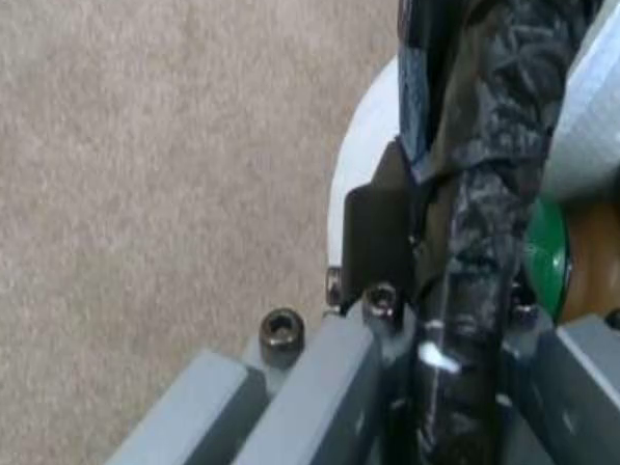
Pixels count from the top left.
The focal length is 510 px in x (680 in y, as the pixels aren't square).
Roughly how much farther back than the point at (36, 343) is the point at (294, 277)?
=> Approximately 79mm.
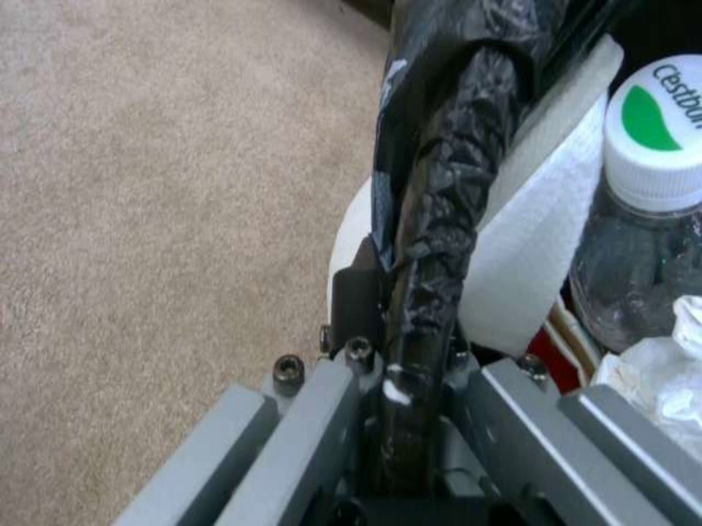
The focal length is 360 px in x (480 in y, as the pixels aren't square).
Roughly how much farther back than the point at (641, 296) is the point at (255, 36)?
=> Approximately 651mm.
